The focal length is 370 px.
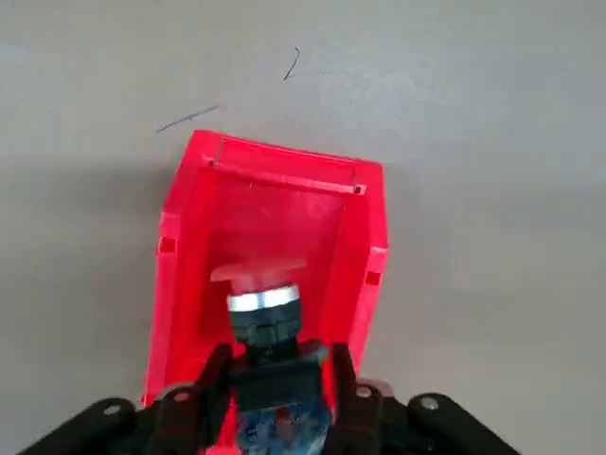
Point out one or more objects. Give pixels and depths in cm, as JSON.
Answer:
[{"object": "dark red-capped bottle", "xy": [265, 302], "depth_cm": 13.7}, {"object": "red box", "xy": [175, 275], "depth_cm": 18.7}]

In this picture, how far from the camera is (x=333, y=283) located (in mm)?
240

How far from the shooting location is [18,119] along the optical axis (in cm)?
22.6

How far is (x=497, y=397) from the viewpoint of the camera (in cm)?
29.4

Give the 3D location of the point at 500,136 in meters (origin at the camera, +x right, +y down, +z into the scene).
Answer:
(0.131, -0.061, 0.243)

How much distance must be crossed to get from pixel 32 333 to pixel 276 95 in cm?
24.1

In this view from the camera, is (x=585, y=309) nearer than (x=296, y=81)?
No

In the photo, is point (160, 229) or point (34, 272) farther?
point (34, 272)

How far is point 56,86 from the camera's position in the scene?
0.22 m

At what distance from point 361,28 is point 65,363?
1.015 ft

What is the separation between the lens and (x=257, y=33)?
220 mm

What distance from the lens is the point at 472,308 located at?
273mm

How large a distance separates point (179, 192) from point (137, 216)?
0.245 feet

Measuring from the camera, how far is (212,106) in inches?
9.03

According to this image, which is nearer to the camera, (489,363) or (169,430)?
(169,430)

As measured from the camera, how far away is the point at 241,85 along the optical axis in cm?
22.7

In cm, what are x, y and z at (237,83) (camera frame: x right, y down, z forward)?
(-4.2, -9.0, 22.7)

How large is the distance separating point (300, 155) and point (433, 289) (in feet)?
0.45
